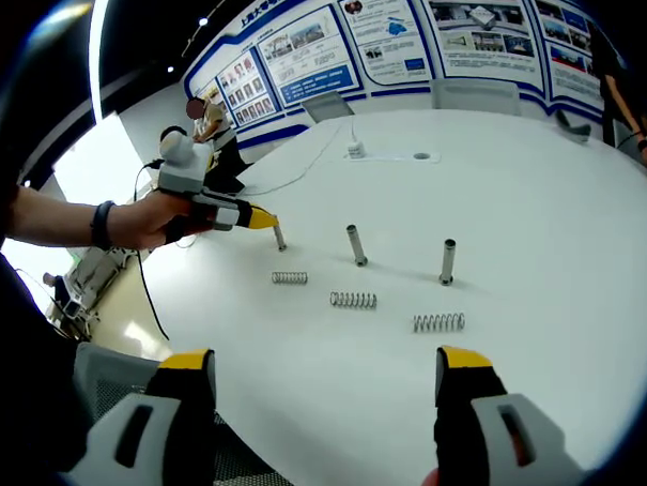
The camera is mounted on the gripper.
**Say which is more distant from the camera: the surface at (x=194, y=79) or the springs at (x=352, y=300).**
The surface at (x=194, y=79).

**Depth of the surface at (x=303, y=76) from the viewer? A rough figure will do. Don't use digits.**
Two hundred eight centimetres.

**Of the surface at (x=444, y=271) and the surface at (x=372, y=80), which sits deeper in the scene?**
The surface at (x=372, y=80).

**Is the surface at (x=348, y=263) out past 60 centimetres from the camera? (Y/N)**
N.

**Figure out whether the surface at (x=325, y=199) or the surface at (x=220, y=153) is nearer the camera.**
The surface at (x=325, y=199).

